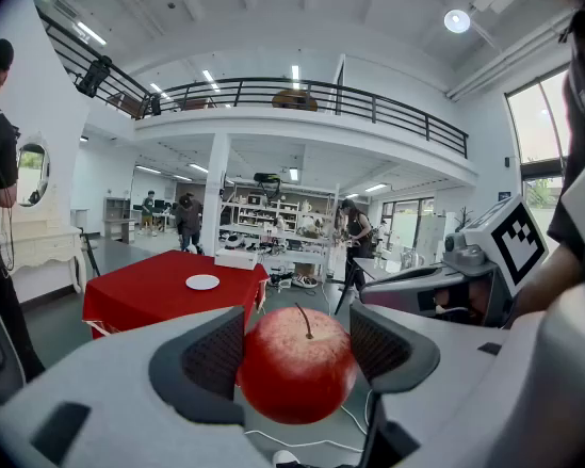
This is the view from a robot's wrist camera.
[request] Which sits in front relative to the camera, the spot at <367, 229> or the white plate at <202, 281>?
[reply] The white plate at <202, 281>
[request] For this image, determine the depth of the spot at <263, 187>.
[reply] Approx. 2.63 m
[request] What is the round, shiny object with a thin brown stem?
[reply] A red apple
[request] Distance from camera: which is greater, the spot at <264, 183> or the spot at <439, 234>?
[reply] The spot at <439, 234>
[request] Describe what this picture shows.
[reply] A gripper holds a red fruit in a large white room with a cloth-covered table, cluttered shelves, several people and a railed upper level.
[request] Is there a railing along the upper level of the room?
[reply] Yes, a dark railing runs along the upper level.
